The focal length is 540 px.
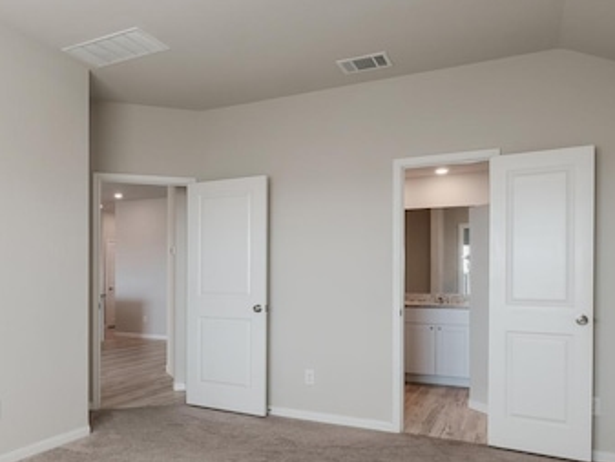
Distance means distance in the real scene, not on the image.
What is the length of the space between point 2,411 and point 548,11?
13.2ft

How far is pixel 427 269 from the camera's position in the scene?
7.22 m

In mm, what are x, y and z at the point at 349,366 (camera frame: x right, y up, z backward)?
(320, -1099, -4372)

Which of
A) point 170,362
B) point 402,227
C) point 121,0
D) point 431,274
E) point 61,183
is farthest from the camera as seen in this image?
point 431,274

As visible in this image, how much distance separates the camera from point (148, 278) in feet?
32.0

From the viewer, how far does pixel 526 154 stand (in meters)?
3.88

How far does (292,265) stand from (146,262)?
5910 mm

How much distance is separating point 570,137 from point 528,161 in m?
0.32

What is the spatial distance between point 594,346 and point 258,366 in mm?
2416

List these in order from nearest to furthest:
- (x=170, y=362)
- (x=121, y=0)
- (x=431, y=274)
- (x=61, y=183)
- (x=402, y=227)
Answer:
(x=121, y=0) → (x=61, y=183) → (x=402, y=227) → (x=170, y=362) → (x=431, y=274)

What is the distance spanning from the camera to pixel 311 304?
4.54m

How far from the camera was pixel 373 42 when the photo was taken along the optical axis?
377 centimetres

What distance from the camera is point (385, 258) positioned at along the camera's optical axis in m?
4.32

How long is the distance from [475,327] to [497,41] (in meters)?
2.54

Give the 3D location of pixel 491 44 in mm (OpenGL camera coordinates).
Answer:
(1167, 1193, -3890)

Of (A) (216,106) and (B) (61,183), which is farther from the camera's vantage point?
(A) (216,106)

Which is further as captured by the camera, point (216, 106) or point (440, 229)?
point (440, 229)

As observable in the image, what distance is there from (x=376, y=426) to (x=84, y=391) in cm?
225

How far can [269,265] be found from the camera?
4.70 m

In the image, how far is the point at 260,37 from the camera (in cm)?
360

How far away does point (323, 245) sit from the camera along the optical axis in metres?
4.54

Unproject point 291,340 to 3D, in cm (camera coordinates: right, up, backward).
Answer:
(-16, -94, -458)

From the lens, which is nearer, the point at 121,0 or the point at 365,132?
the point at 121,0
